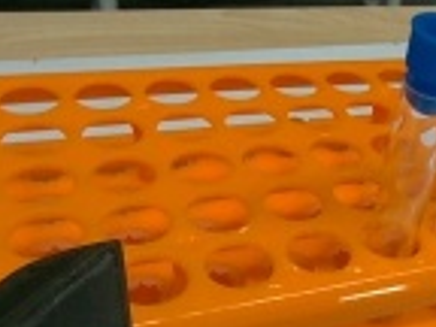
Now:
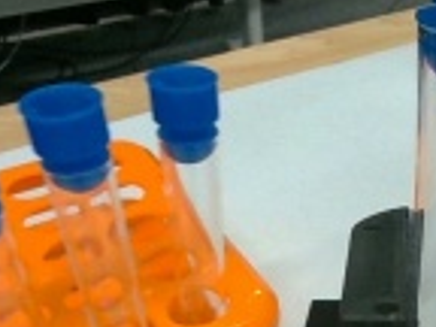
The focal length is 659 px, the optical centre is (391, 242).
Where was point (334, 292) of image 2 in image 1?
out of view
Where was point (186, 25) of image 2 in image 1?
out of view
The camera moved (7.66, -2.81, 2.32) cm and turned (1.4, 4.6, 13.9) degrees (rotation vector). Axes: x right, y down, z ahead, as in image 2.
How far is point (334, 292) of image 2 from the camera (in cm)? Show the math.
Same point in image 1: out of view, so can't triangulate
Estimated depth ≈ 26.8 cm
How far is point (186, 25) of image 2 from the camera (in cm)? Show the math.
Same point in image 1: out of view, so can't triangulate
Estimated depth ≈ 205.3 cm
